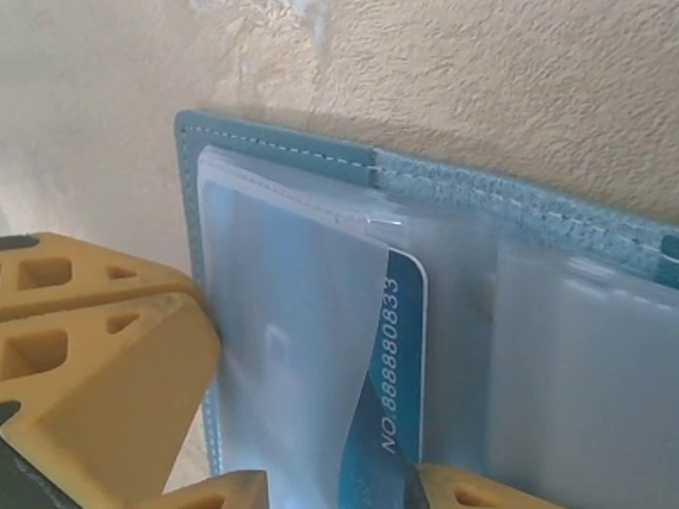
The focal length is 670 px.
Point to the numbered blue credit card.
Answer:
[392,397]

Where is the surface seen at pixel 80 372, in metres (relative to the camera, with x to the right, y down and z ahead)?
(-0.040, 0.018, 0.104)

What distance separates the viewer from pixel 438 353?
8.7 centimetres

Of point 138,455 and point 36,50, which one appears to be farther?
point 36,50

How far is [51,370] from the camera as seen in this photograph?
115 mm

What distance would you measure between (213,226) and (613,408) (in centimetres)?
7.6

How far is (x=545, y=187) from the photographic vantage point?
79 mm

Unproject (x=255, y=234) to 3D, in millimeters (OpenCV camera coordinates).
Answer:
(-14, -3, 111)

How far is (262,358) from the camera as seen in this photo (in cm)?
11.8

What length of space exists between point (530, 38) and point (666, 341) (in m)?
0.036

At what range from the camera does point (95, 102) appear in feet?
0.561

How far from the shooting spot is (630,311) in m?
0.067

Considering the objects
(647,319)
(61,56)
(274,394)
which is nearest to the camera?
(647,319)

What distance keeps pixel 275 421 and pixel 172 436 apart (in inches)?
0.72

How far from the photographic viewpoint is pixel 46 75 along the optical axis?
0.632 ft

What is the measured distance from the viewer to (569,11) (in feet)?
0.232

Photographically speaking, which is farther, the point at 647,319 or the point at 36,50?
the point at 36,50

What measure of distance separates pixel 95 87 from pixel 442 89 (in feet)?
0.370
